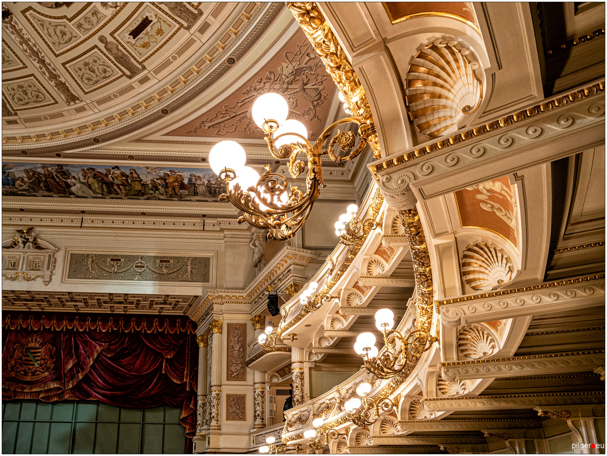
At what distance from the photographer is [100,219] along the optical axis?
14648 millimetres

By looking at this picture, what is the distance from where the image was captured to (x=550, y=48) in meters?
2.40

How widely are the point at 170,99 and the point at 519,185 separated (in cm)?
1132

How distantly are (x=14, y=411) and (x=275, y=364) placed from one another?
8.00 m

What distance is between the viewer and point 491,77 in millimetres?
2418

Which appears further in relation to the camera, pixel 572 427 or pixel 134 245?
pixel 134 245

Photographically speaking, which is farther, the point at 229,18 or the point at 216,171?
the point at 229,18

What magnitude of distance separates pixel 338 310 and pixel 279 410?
6983mm

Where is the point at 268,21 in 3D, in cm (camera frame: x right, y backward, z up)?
(-70, -1109, 412)

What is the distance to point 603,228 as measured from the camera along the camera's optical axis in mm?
3312

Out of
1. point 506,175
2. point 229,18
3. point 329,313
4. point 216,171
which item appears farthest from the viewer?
point 229,18

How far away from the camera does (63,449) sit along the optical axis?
15469 millimetres

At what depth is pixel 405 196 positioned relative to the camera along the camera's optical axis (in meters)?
2.83

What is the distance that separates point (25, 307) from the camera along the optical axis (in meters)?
15.2

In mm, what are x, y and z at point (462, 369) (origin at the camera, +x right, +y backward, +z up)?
(1290, -4496, -1148)

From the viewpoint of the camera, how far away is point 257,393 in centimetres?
1377

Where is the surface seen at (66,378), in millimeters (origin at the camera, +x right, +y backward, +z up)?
(-6659, -15602, -4220)

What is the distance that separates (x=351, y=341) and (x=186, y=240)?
5.95 metres

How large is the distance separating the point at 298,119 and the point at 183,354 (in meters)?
7.90

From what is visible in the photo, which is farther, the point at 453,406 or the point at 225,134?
the point at 225,134

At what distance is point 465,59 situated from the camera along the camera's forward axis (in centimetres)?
269

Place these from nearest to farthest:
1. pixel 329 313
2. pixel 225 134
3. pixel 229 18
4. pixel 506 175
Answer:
1. pixel 506 175
2. pixel 329 313
3. pixel 229 18
4. pixel 225 134

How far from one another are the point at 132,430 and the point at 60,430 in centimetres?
199
